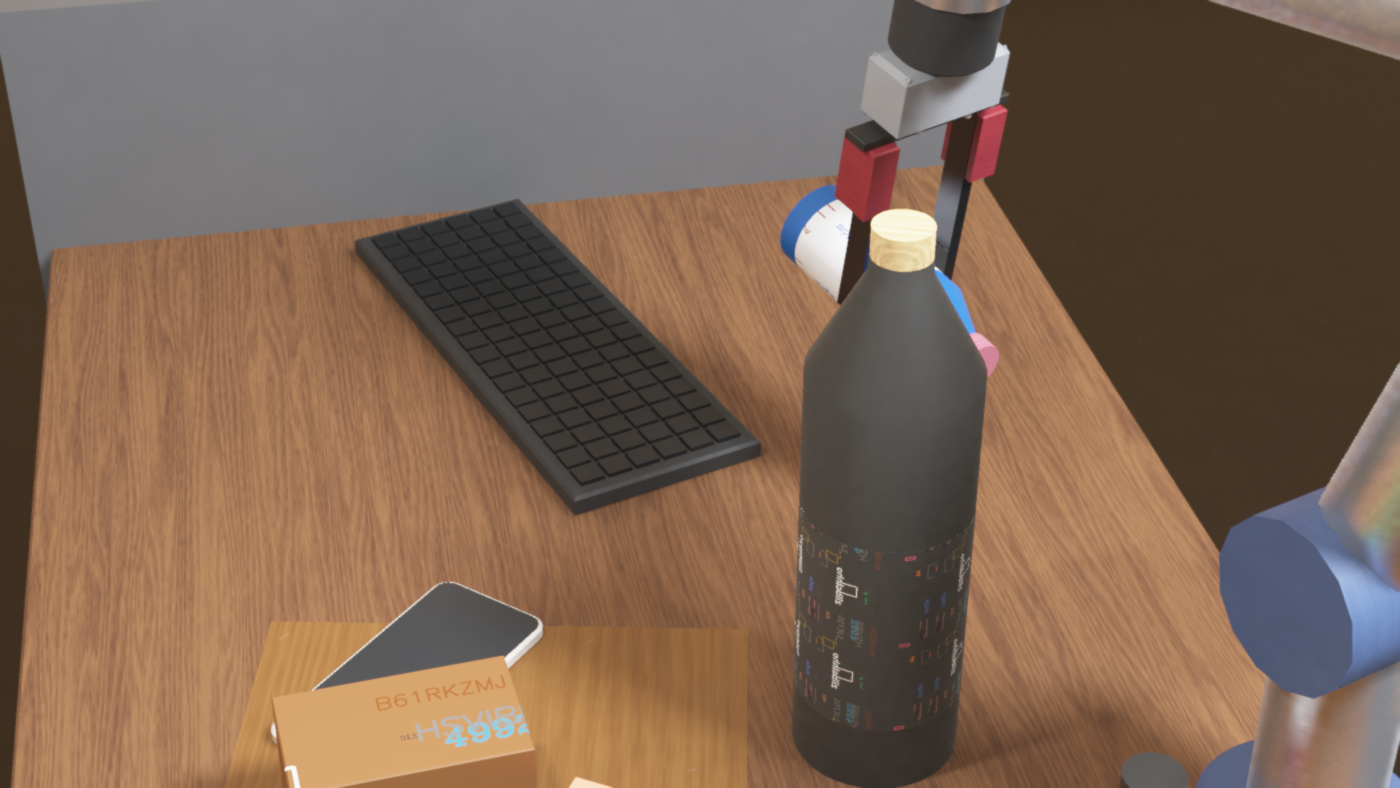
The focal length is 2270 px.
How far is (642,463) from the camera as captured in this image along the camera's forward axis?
1392mm

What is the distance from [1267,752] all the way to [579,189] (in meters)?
0.79

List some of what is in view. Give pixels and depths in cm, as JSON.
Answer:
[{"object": "bottle", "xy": [886, 519], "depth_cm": 108.3}]

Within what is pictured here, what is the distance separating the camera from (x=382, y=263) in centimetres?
159.8

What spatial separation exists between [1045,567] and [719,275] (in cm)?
38.5

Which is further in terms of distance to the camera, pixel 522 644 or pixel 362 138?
pixel 362 138

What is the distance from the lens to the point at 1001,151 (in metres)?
3.18

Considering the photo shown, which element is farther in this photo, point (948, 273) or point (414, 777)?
point (948, 273)

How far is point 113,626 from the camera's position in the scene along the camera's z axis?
4.226 ft

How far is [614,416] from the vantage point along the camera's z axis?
1.44 m

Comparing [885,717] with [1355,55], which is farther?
[1355,55]

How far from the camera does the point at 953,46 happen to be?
3.876ft

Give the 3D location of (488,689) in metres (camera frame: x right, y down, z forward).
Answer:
(-0.105, 0.146, 1.124)

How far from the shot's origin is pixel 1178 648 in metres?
1.27

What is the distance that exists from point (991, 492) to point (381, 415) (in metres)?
0.39

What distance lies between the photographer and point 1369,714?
41.02 inches

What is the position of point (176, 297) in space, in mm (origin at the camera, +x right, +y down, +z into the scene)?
(-366, -67, 1586)

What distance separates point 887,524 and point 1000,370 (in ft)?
1.47
